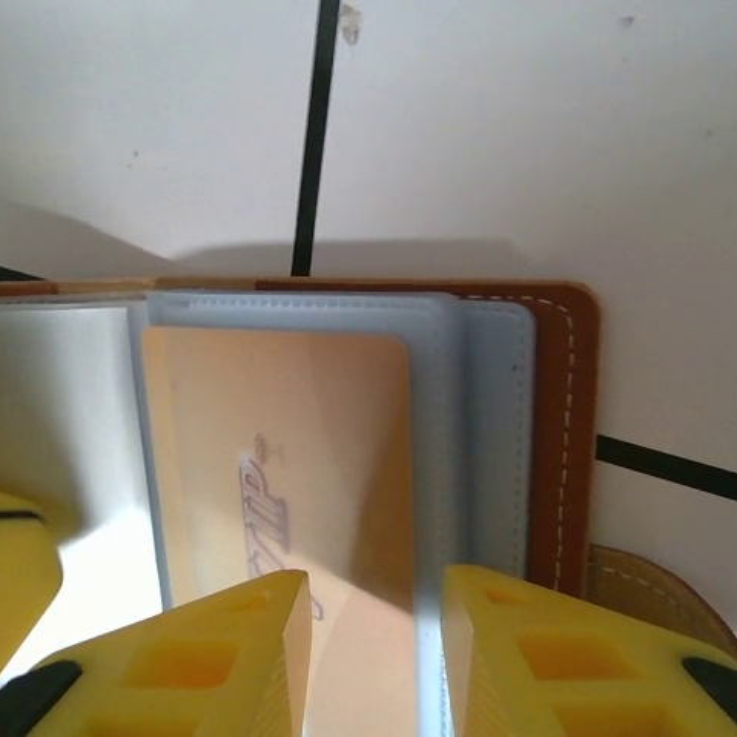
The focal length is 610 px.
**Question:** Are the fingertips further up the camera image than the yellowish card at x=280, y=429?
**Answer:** no

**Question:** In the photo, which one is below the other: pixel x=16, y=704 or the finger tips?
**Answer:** pixel x=16, y=704

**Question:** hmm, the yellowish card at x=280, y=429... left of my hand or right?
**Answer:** left

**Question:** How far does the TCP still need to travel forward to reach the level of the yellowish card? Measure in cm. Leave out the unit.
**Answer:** 1.6

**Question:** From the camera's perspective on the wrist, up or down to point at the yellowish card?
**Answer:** up

